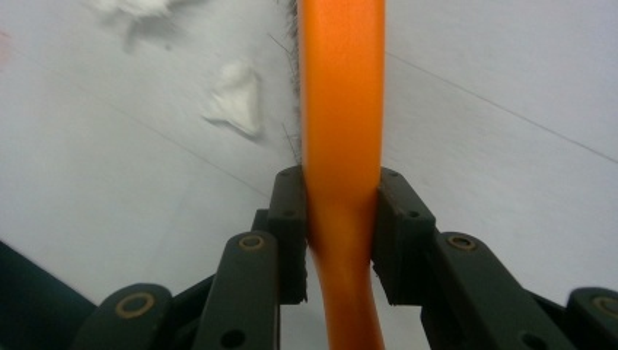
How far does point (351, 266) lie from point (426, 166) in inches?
3.13

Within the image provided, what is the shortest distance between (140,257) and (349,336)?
5.36 inches

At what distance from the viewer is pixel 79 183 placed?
185 mm

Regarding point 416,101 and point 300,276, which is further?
point 416,101

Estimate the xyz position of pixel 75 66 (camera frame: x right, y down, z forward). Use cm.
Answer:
(-13.7, -6.4, 18.4)

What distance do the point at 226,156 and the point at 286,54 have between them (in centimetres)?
6.2

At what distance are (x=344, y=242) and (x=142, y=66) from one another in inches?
6.15

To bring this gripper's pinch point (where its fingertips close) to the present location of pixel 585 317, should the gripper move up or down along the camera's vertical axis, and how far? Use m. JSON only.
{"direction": "down", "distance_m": 0.016}

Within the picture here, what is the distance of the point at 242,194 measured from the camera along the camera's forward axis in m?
0.17

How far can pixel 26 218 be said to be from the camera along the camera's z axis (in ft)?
0.63

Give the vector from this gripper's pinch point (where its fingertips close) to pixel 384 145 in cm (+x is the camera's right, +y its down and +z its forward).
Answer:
(2.9, -2.3, 4.3)

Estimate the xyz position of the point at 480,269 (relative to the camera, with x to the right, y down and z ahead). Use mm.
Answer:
(34, 18, 62)

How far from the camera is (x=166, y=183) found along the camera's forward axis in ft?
0.57

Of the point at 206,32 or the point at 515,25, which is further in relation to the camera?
the point at 206,32

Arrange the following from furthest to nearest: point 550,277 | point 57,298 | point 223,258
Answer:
point 57,298, point 550,277, point 223,258

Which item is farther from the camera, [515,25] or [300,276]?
[515,25]

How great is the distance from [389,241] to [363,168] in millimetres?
21

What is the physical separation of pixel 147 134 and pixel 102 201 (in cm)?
4.9

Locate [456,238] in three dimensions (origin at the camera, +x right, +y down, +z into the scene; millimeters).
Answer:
(35, 15, 74)

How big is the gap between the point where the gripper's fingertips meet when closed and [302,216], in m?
0.04

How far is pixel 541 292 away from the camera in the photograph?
5.70 inches

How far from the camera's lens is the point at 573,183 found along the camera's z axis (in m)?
0.14

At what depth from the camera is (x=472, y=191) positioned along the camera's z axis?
0.489 feet

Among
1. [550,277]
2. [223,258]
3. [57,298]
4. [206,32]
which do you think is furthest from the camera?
[57,298]

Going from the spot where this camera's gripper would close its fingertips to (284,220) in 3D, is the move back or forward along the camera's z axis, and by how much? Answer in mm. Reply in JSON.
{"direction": "back", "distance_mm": 36}

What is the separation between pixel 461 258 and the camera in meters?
0.07

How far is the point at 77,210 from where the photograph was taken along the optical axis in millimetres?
186
